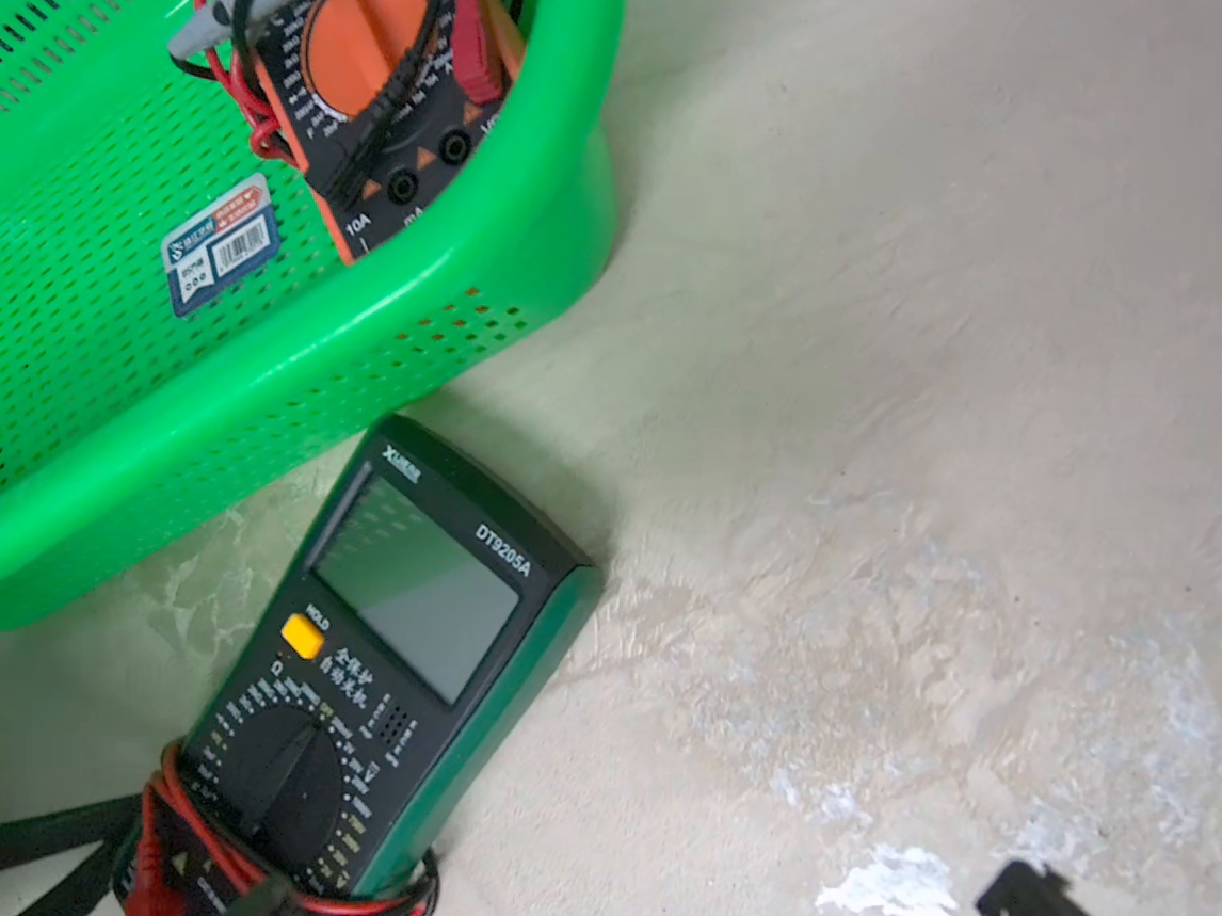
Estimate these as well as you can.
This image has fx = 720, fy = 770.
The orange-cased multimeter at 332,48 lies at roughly 21.8 cm from the camera.
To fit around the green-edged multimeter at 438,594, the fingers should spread 8.3 cm.
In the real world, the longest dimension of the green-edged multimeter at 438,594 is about 12.5 cm.
